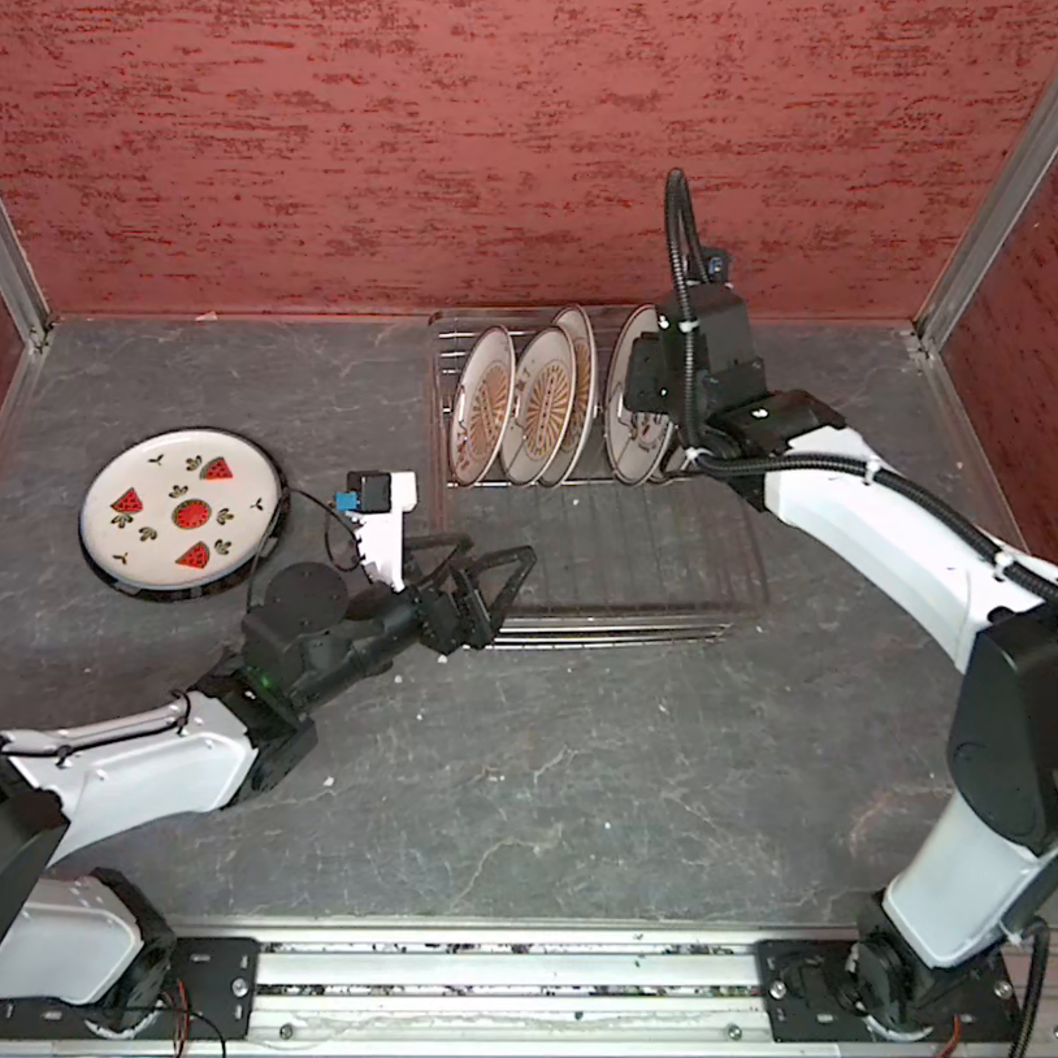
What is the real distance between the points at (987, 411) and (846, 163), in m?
0.369
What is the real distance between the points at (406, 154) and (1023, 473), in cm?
81.5
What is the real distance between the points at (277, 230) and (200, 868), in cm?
71.5
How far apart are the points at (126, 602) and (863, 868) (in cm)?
73.4
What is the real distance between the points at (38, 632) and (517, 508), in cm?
51.8
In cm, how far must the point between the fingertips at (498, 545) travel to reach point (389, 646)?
13.4
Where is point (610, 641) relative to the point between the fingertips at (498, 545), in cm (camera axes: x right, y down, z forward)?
12.1, 11.8, 15.2
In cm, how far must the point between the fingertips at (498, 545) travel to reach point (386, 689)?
23.1
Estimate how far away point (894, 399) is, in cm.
119.2
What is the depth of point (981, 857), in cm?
56.2
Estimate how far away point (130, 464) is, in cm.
104.5
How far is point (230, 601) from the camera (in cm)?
97.7
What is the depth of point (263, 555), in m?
0.988
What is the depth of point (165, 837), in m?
0.833
